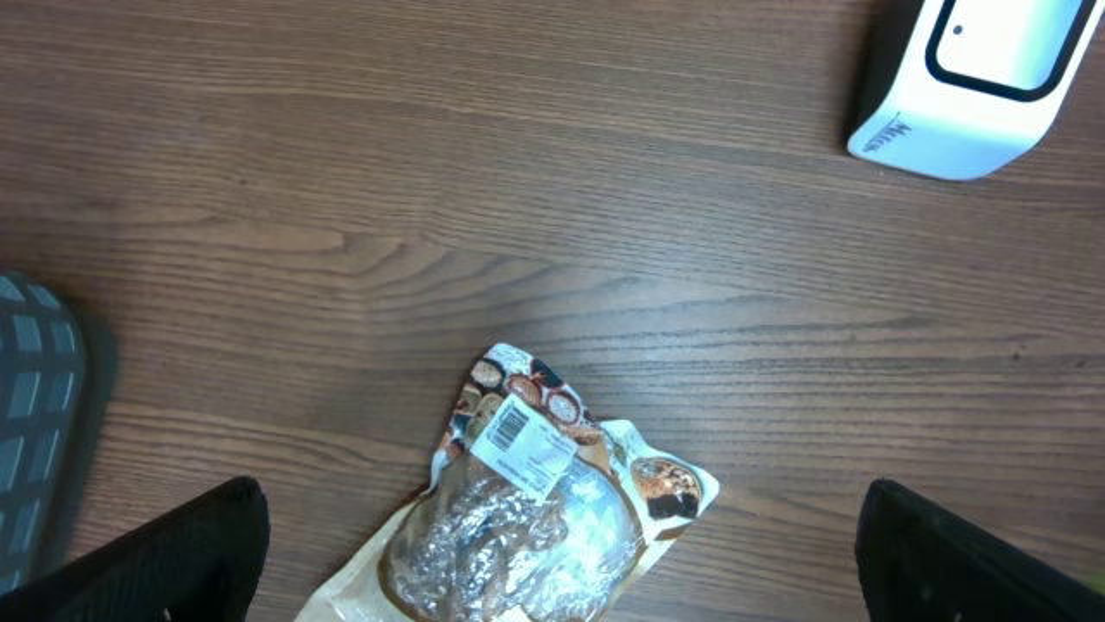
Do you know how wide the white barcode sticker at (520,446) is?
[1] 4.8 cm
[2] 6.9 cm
1
